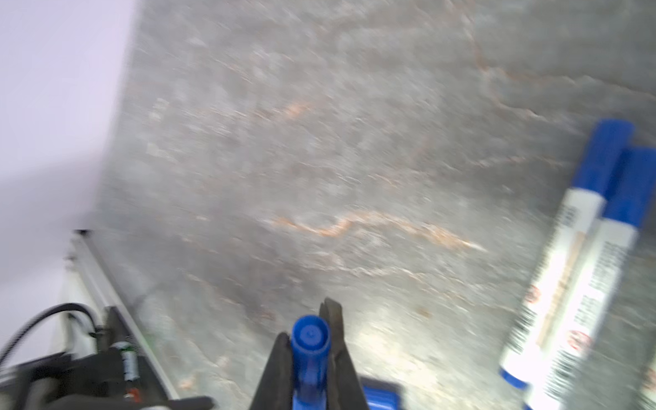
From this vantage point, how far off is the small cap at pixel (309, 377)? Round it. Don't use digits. Three inches
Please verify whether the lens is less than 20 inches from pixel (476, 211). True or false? True
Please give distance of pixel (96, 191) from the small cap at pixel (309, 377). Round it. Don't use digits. Twenty-six inches
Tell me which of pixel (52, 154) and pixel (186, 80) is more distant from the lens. Pixel (52, 154)
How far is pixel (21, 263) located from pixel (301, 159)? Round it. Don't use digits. Twenty-five inches
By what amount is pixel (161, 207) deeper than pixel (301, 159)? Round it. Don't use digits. Five inches
